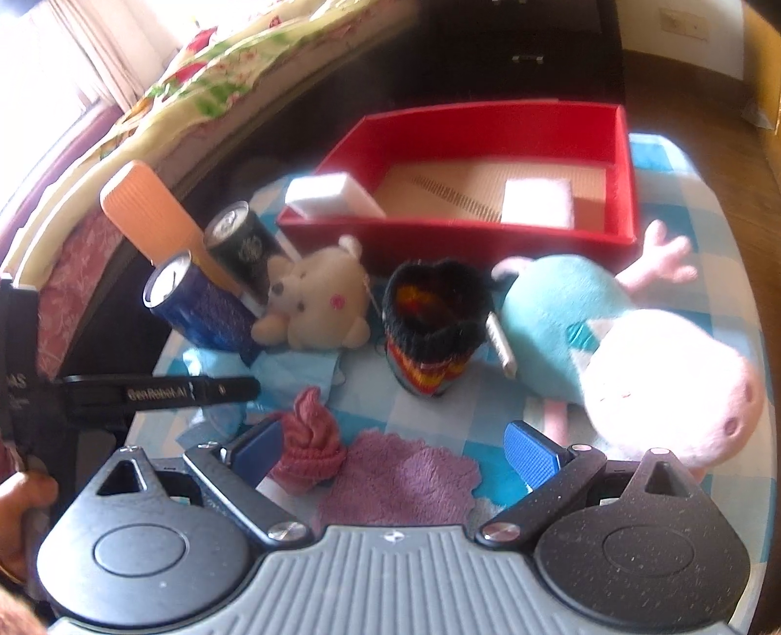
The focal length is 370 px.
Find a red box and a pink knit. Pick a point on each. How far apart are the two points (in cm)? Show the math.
Red box: pixel (516, 131), depth ≈ 30.4 cm
Pink knit: pixel (313, 455), depth ≈ 21.4 cm
Offset in the image plane ≈ 32.6 cm
Depth offset = 30.4 - 21.4 = 9.0 cm
Total distance = √(offset in the image plane² + depth offset²) = √(32.6² + 9.0²) = 33.8 cm
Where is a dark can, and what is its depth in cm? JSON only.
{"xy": [210, 316], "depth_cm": 25.2}
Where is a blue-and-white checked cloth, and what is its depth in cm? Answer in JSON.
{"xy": [467, 422], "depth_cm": 22.1}
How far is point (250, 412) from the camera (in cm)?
26.3
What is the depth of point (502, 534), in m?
0.055
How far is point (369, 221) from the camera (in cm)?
24.8
